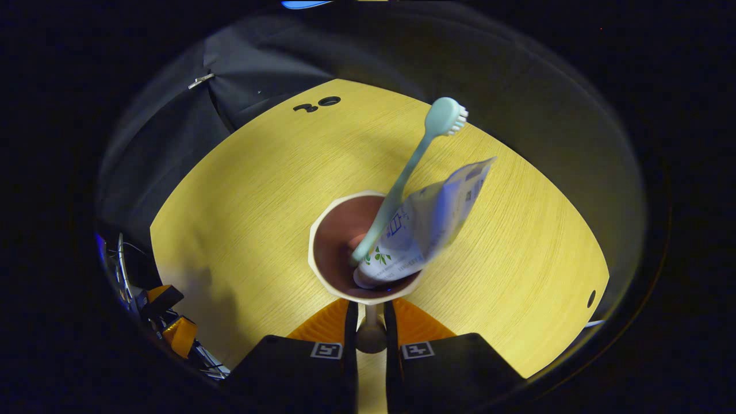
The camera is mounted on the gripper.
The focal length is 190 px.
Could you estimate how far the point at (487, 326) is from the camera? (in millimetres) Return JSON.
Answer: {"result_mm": 151}
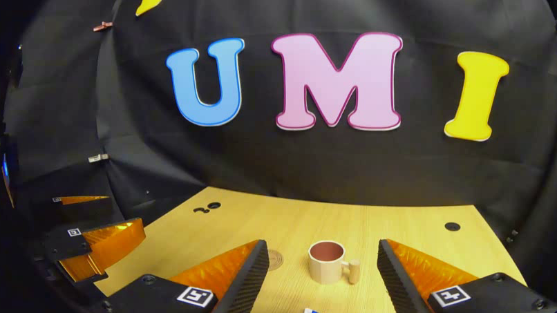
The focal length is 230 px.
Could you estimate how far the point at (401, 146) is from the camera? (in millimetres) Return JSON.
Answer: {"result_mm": 593}
